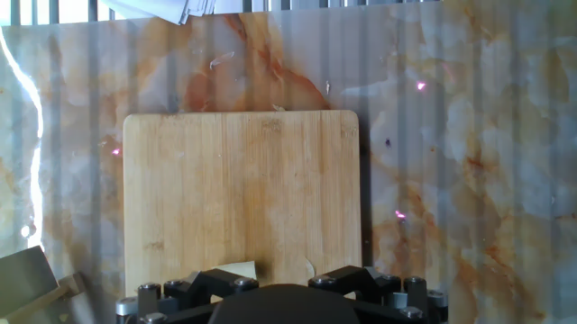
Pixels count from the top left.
Width across the wooden cutting board @ 241,178, please. No need to be exact.
149 millimetres.
Tell me how far into the scene the wooden cutting board @ 241,178 sits, measured from the camera. No need to be exact.
407 millimetres.
What's your best estimate of how long the wooden cutting board @ 241,178 is? No need to be exact.
233 millimetres.
